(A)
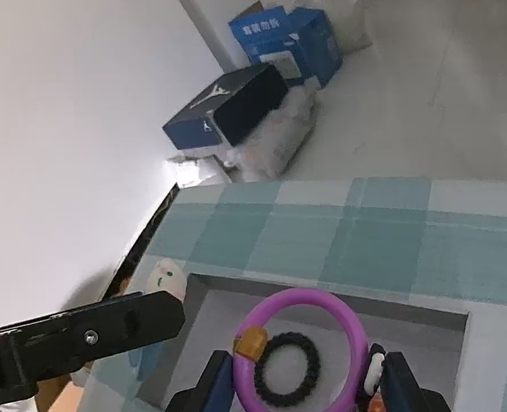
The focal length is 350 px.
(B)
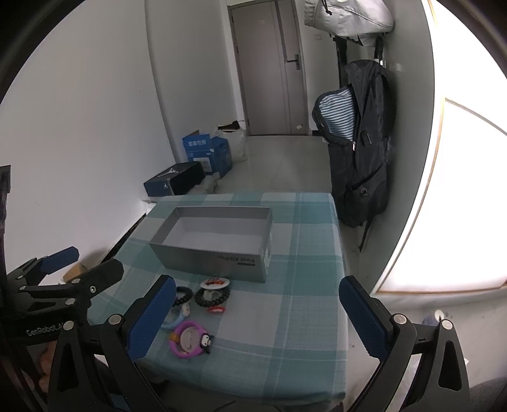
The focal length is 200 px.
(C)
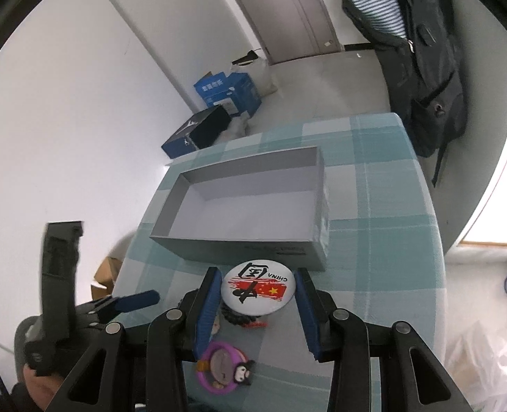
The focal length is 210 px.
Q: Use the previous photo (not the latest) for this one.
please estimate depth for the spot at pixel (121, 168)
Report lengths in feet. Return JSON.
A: {"estimate_ft": 3.1}
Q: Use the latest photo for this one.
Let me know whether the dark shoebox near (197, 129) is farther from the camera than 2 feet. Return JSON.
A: {"estimate": true}
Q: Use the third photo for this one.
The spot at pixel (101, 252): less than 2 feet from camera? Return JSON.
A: {"estimate": false}
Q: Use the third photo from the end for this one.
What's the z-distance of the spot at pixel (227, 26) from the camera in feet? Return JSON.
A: {"estimate_ft": 4.3}
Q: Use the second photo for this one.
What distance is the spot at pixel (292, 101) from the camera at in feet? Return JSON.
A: {"estimate_ft": 6.9}
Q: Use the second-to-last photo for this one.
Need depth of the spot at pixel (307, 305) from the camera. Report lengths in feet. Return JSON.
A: {"estimate_ft": 0.8}
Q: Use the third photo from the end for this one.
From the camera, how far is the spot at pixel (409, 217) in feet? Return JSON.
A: {"estimate_ft": 0.8}
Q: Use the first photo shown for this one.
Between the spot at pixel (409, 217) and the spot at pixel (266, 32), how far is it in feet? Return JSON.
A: {"estimate_ft": 3.9}
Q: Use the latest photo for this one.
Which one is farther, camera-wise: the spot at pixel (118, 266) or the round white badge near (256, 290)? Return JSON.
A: {"estimate": "spot at pixel (118, 266)"}
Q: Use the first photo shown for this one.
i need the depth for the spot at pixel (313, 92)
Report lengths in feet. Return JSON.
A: {"estimate_ft": 4.2}
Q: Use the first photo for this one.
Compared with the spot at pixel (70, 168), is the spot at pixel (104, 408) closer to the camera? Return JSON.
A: {"estimate": true}
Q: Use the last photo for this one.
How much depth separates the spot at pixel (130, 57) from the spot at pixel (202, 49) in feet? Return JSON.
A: {"estimate_ft": 1.5}
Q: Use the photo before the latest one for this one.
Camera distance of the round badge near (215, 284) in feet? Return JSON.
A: {"estimate_ft": 0.8}
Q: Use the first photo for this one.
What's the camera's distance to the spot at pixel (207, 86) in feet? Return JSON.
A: {"estimate_ft": 4.1}
